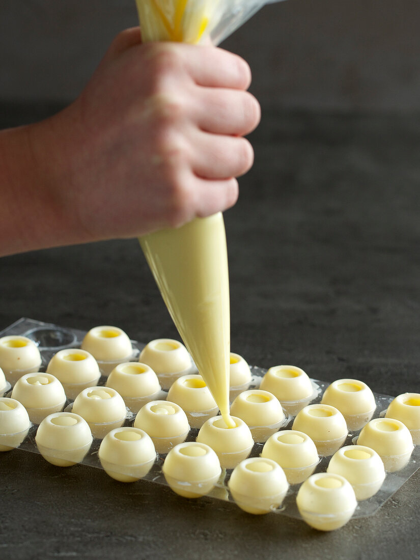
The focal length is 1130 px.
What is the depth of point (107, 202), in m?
0.470
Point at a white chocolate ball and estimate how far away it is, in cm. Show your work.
Location: (359, 469)
Endpoints: (337, 451), (380, 487)
Apparent size = √((380 - 337)² + (487 - 451)²) = 56 px
Actual size ≈ 2.5 cm
Depth = focal length × actual size / apparent size = 1130 × 2.5 / 56 = 50.4 cm
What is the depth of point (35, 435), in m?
0.553
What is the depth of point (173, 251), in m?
0.494
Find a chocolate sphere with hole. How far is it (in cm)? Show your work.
Location: (326, 501)
Endpoints: (298, 490), (353, 511)
Apparent size = √((353 - 298)² + (511 - 490)²) = 59 px
Actual size ≈ 2.6 cm
Depth = focal length × actual size / apparent size = 1130 × 2.6 / 59 = 49.8 cm
